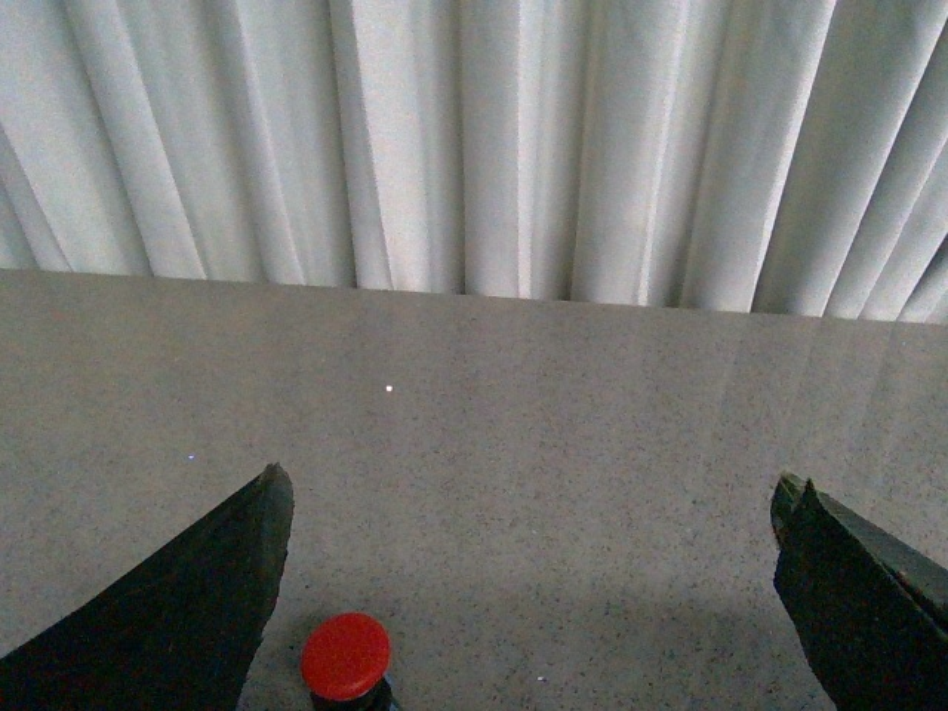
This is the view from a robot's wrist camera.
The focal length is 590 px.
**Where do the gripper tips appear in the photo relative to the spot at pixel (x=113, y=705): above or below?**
In the photo, the gripper tips are above the spot at pixel (x=113, y=705).

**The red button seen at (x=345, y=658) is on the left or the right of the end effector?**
Should be left.

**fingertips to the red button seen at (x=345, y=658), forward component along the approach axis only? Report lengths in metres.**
0.077 metres in the pointing direction.

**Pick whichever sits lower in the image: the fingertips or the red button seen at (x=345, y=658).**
In the image, the red button seen at (x=345, y=658) appears lower than the fingertips.

